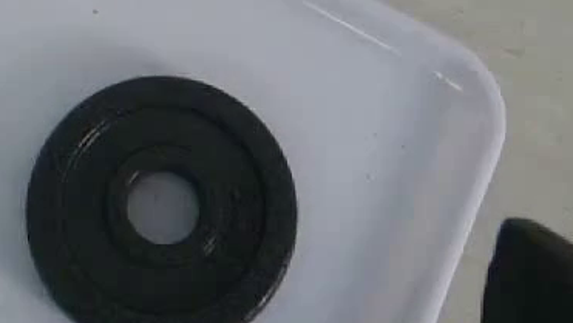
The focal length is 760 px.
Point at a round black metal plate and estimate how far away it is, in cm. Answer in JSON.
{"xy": [152, 297], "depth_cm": 25.1}
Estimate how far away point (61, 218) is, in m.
0.257
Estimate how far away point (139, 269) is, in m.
0.254
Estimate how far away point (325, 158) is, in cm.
28.6
